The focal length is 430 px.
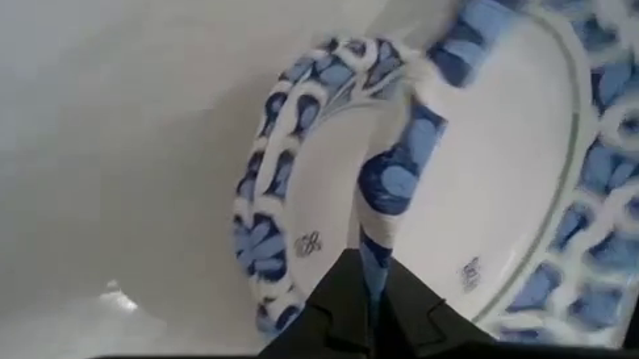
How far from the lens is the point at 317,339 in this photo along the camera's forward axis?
0.060 metres

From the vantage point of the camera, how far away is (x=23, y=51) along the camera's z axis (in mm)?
187

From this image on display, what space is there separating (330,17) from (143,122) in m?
0.164

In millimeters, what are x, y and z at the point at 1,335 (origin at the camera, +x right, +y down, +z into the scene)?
(-133, 65, 169)

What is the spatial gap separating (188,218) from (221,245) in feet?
0.080

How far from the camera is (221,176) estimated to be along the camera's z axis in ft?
0.796

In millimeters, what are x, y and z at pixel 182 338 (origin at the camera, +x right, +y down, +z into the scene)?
(-72, 84, 217)

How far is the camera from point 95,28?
0.209m

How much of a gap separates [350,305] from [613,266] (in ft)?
0.572

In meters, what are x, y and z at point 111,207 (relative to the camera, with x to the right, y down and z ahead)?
(-0.102, 0.014, 0.203)

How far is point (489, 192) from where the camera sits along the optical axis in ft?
0.633

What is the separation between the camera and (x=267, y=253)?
165 millimetres

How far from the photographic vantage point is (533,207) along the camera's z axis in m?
0.202

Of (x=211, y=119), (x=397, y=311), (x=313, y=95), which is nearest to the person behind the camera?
(x=397, y=311)

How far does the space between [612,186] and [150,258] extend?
22.4 cm

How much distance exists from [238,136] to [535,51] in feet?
0.523

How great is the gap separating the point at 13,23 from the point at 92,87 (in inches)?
1.58

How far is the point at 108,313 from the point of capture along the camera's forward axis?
0.644ft

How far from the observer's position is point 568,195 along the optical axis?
0.665ft

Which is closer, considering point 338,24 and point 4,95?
point 4,95

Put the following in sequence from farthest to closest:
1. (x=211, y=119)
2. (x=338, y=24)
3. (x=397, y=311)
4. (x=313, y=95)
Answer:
1. (x=338, y=24)
2. (x=211, y=119)
3. (x=313, y=95)
4. (x=397, y=311)

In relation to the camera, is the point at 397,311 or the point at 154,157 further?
the point at 154,157

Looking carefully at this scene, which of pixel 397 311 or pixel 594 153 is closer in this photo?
pixel 397 311
